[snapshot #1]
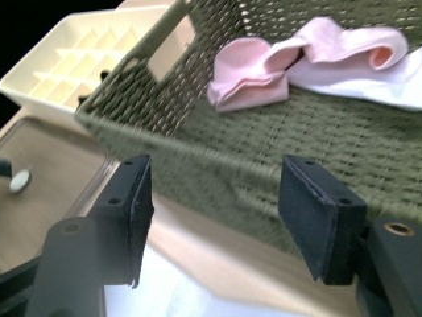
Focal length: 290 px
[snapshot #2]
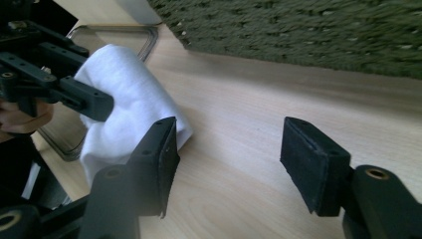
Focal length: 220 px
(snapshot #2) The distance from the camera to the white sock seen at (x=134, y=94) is 5.9 inches.
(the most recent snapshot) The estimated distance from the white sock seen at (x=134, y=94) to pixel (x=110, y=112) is 1.0 inches.
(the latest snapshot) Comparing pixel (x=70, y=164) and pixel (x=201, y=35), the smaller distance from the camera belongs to pixel (x=201, y=35).
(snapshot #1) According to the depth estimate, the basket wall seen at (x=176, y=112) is 13.0 inches from the camera.
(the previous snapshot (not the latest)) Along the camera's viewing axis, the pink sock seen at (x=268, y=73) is 11.6 inches out.
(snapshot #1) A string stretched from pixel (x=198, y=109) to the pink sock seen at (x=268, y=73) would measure 3.8 inches.
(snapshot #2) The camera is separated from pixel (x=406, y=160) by 4.3 inches.
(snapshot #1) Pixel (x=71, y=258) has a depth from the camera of 2.2 inches.
